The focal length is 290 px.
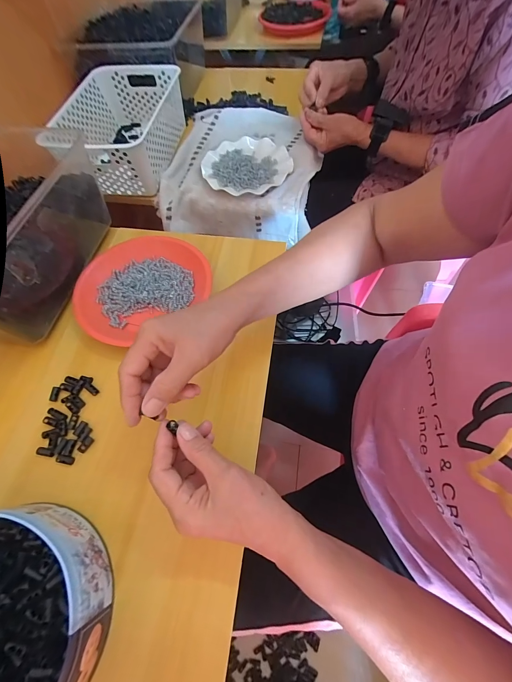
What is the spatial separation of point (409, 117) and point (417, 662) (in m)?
0.808

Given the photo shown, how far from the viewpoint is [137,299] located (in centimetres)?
43.1

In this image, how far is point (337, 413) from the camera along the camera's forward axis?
494 millimetres

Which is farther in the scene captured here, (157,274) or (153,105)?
(153,105)

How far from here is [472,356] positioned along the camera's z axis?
19.5 centimetres

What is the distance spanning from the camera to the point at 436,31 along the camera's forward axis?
0.480m

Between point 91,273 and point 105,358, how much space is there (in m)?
0.142

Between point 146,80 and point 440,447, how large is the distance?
0.907 m

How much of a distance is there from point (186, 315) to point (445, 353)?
0.697ft

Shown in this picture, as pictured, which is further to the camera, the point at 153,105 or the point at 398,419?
the point at 153,105

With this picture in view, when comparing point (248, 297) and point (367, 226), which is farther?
point (367, 226)

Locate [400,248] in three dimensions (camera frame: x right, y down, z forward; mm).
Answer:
(159, -102, 321)

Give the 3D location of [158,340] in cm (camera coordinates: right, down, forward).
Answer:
(-8.5, 0.0, 25.3)

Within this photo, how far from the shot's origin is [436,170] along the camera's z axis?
0.268 metres

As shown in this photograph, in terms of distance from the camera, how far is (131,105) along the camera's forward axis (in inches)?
28.06

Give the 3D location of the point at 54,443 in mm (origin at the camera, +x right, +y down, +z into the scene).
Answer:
(-238, 121, 344)

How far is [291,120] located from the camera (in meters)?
0.691

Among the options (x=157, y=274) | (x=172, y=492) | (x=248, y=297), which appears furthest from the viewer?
(x=157, y=274)

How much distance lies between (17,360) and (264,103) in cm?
78.9

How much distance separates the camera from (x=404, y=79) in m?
0.566

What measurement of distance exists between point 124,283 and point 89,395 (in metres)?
0.174

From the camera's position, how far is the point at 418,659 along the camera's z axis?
0.204m

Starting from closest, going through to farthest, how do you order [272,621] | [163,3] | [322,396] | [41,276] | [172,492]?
[172,492], [272,621], [41,276], [322,396], [163,3]
